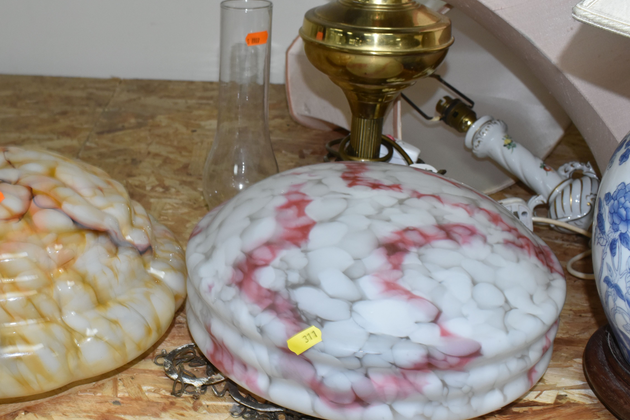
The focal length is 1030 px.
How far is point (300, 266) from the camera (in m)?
0.933
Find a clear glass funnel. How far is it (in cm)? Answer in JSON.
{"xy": [241, 103], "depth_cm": 124.4}
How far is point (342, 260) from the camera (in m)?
0.927
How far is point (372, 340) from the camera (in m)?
0.905
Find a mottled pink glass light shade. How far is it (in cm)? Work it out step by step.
Position in the image: (372, 296)
Endpoints: (189, 270), (555, 319)
Apparent size = sqrt((555 - 189)^2 + (319 - 270)^2) = 369 px
Physical size ≈ 33.4 cm
Distance from the camera = focal length * physical size / apparent size = 1030 * 33.4 / 369 = 93.2 cm
